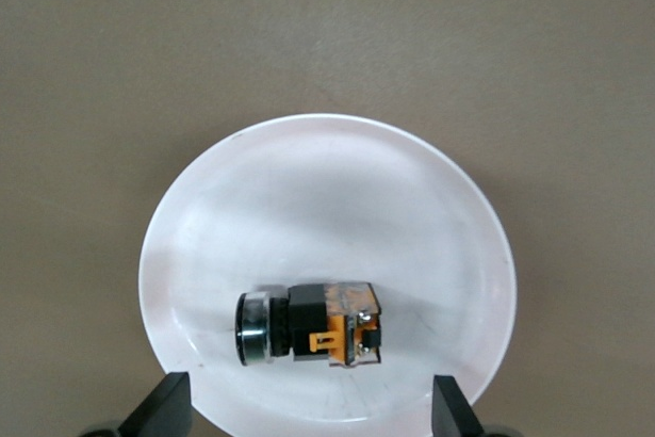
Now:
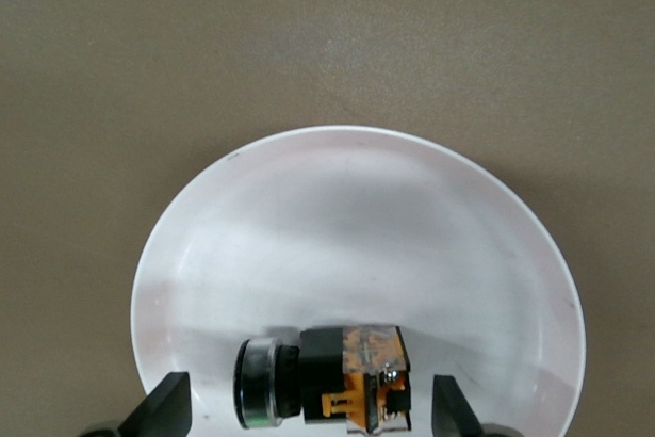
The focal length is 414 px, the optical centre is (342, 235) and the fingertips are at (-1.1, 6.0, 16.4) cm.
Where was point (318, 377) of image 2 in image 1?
[306, 319]
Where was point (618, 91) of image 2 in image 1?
[545, 95]
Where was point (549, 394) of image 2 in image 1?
[487, 335]
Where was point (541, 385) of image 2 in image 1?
[482, 328]
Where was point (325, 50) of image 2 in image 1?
[314, 49]
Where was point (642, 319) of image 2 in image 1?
[559, 275]
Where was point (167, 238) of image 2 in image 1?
[173, 207]
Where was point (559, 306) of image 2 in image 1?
[497, 265]
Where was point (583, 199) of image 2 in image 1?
[517, 180]
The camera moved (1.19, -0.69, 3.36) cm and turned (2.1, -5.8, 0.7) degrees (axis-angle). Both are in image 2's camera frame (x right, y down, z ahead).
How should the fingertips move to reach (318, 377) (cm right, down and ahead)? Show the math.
In image 1: (306, 319)
Lens distortion: small
Without the rotation = (306, 319) rotated by (-2.1, 5.8, -0.7) degrees = (349, 335)
Disparity in y = 335 - 377 = -42 px
Pixels from centre = 335 - 235 = 100 px
Depth = (focal length * move down - pixels from centre * move ahead) / disparity = (414 * (-0.69) - 100 * 3.36) / (-42) = (-285.66 - 336) / (-42) = -621.66 / (-42) = 14.8 cm
Right of the camera = (x - centre x) * depth / focal length = (318 - 342) * 14.8 / 414 = -0.9 cm
Down from the camera = (y - centre y) * depth / focal length = (377 - 235) * 14.8 / 414 = 5.1 cm
Offset = (right, down, depth) - fingertips = (-0.9, 5.1, 14.8) - (-1.1, 6.0, 16.4) = (0.2, -0.9, -1.6) cm
Would the fingertips close on that exact spot? maybe
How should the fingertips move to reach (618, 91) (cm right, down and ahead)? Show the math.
In image 1: (545, 95)
Lens distortion: small
Without the rotation = (545, 95) rotated by (-2.1, 5.8, -0.7) degrees = (595, 101)
Disparity in x = 595 - 618 = -23 px
Pixels from centre = 595 - 342 = 253 px
Depth = (focal length * move right - pixels from centre * move ahead) / disparity = (414 * 1.19 - 253 * 3.36) / (-23) = (492.66 - 850.08) / (-23) = -357.42 / (-23) = 15.5 cm
Right of the camera ≈ 10.5 cm
Down from the camera ≈ -5.5 cm
Offset = (right, down, depth) - fingertips = (10.5, -5.5, 15.5) - (-1.1, 6.0, 16.4) = (11.6, -11.5, -0.9) cm
Would the fingertips close on that exact spot? no
